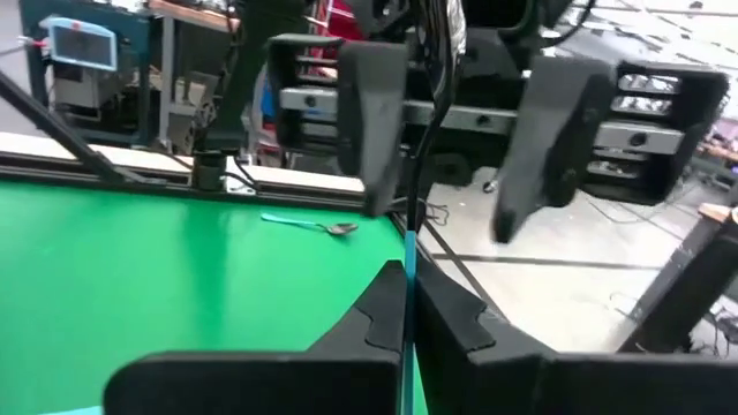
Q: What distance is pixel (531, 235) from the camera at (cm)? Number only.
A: 326.7
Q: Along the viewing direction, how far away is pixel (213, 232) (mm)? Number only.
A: 587
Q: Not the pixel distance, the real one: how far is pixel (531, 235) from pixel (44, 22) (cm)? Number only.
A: 359.0
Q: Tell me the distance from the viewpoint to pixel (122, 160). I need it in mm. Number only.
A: 671
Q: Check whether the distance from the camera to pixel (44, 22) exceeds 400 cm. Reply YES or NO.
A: NO
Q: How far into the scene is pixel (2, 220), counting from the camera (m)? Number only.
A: 0.479
